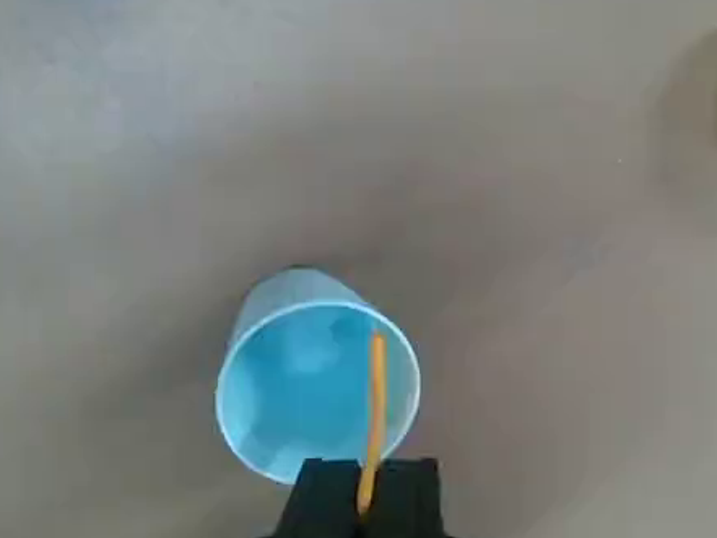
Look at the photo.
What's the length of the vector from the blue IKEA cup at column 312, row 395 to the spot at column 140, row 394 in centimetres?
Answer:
8.3 cm
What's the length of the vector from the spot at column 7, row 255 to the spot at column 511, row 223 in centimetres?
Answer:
23.1 cm
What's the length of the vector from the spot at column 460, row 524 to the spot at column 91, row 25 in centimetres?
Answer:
31.2 cm
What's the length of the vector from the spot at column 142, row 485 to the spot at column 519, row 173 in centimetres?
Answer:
24.4 cm
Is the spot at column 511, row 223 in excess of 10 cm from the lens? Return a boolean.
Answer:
true
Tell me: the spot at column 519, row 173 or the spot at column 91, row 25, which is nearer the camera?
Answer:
the spot at column 91, row 25
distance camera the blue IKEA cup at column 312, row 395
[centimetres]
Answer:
29.5 cm
